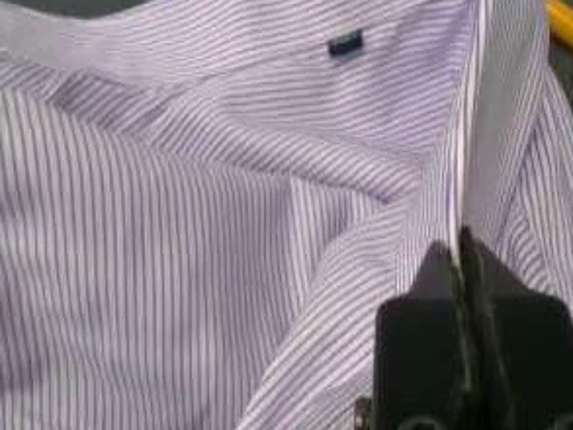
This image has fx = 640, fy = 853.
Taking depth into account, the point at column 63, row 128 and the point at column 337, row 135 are 8.0 cm apart.
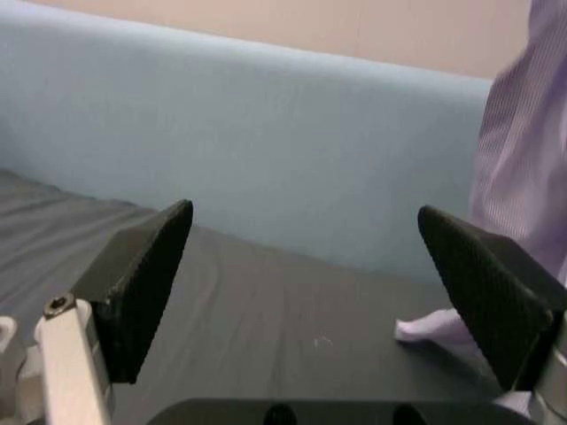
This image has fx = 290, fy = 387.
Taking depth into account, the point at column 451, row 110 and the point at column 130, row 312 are 69.4 cm apart.
